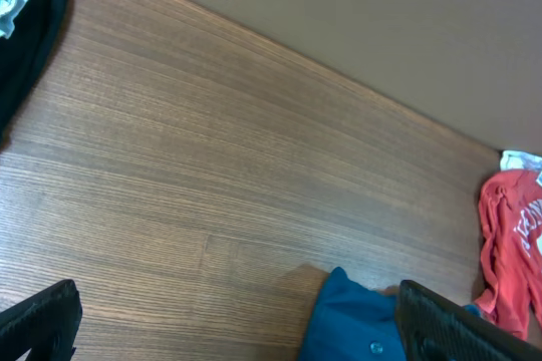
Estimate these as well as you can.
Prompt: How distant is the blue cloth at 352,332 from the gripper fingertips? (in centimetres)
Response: 34.0 cm

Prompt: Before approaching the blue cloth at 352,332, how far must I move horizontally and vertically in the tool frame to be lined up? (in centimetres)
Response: right: 13.0 cm; down: 25.0 cm

